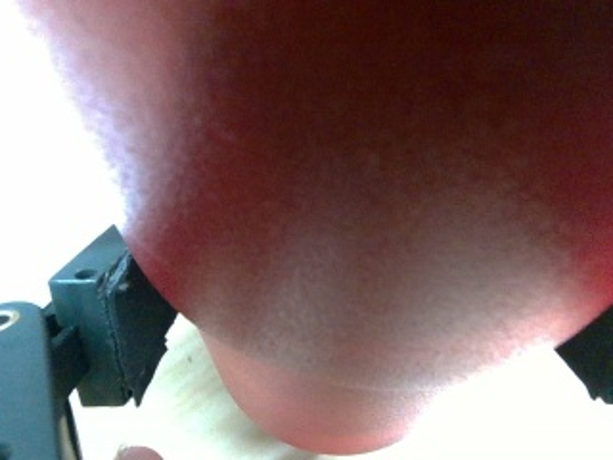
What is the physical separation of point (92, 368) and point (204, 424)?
74mm

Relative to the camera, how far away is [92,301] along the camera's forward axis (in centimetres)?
7.0

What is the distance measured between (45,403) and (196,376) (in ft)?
0.323

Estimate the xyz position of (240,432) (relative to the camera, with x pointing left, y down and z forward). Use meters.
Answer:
(0.022, 0.067, 0.138)

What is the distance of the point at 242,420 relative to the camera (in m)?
0.140

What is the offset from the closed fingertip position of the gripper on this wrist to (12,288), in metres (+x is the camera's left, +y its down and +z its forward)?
(0.126, 0.020, 0.050)

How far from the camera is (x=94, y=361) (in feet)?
0.247

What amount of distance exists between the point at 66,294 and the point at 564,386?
16.9cm

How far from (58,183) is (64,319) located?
14.4cm

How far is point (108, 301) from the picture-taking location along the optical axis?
0.071 m

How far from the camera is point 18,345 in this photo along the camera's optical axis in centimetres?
6.2

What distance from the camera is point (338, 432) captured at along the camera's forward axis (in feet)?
0.276

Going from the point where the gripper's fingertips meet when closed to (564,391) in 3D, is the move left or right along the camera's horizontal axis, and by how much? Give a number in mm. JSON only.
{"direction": "right", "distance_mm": 84}

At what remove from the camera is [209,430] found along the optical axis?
138 mm

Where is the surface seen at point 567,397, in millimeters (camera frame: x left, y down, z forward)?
(-98, 63, 152)

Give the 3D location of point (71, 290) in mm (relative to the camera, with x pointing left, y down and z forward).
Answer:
(39, 10, 70)

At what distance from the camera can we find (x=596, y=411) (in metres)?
0.149

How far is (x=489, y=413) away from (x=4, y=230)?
0.204 metres

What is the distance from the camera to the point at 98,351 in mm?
74
